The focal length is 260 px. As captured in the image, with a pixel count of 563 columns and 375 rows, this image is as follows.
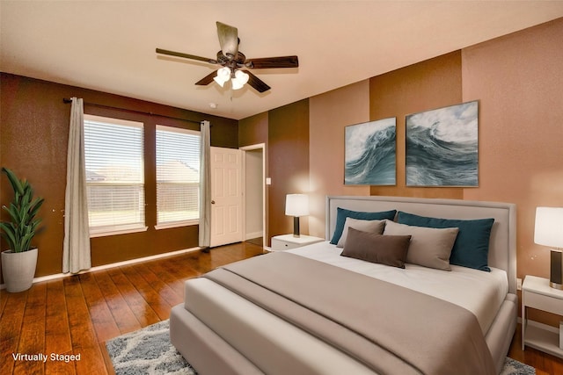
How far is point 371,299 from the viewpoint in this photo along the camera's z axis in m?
1.55

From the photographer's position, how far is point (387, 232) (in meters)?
2.64

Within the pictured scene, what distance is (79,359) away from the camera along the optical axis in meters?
1.94

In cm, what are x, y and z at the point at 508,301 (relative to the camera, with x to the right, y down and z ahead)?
(183, 92, 209)

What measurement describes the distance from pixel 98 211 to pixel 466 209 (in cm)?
474

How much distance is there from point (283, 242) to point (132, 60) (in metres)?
2.97

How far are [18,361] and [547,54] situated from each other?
486 cm

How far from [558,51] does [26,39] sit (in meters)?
4.78

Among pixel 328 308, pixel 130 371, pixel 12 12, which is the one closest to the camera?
pixel 328 308

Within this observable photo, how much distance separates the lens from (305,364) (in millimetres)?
1133

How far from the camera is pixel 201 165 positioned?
4895 mm

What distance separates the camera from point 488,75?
251 cm

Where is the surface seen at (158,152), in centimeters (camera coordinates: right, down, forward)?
(-211, -60, 445)

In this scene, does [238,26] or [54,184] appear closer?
[238,26]

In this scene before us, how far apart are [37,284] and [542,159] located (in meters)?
5.71

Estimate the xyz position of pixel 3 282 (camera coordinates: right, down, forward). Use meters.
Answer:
(-3.37, 1.15, 3.15)

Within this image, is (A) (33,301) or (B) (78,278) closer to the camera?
(A) (33,301)

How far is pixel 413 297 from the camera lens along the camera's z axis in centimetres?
160

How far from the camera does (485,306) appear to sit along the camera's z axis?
1661 millimetres

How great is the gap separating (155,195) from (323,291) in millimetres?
3674

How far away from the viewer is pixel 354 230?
2619mm

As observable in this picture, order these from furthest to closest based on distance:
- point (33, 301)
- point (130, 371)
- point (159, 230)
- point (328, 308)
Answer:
point (159, 230) > point (33, 301) > point (130, 371) > point (328, 308)

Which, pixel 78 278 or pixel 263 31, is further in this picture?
pixel 78 278
